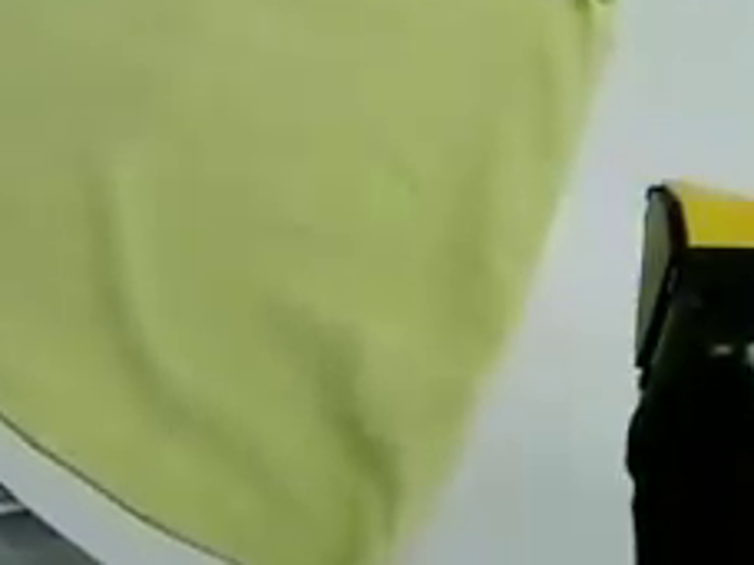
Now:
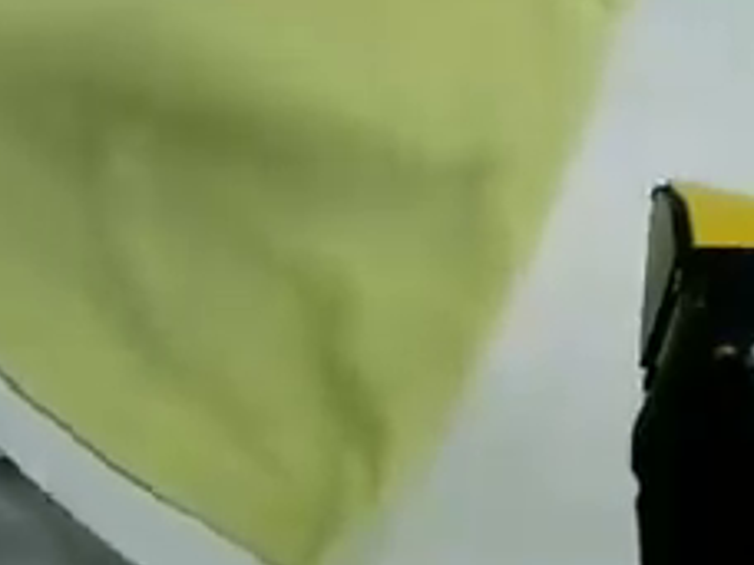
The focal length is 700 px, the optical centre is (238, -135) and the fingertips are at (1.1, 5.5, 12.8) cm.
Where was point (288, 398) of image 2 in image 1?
[297, 431]
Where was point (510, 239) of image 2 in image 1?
[504, 284]
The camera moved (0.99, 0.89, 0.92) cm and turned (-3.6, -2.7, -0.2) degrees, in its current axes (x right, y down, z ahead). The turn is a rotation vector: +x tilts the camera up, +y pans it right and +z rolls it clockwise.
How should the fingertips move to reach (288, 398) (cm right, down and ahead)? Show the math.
In image 1: (297, 431)
Lens distortion: too large to triangulate
Depth by eye ~ 14.4 cm
Right of the camera ~ 1.3 cm
Down from the camera ~ 14.0 cm
Offset = (right, down, depth) - fingertips = (1.3, 14.0, 14.4) - (1.1, 5.5, 12.8) = (0.2, 8.5, 1.6) cm
Between the fingers? no
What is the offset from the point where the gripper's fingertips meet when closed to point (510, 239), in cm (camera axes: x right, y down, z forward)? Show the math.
In image 1: (504, 284)
Lens distortion: too large to triangulate
Depth by eye ~ 16.3 cm
Right of the camera ~ 7.5 cm
Down from the camera ~ 10.3 cm
Offset = (right, down, depth) - fingertips = (7.5, 10.3, 16.3) - (1.1, 5.5, 12.8) = (6.4, 4.8, 3.5) cm
Between the fingers? no
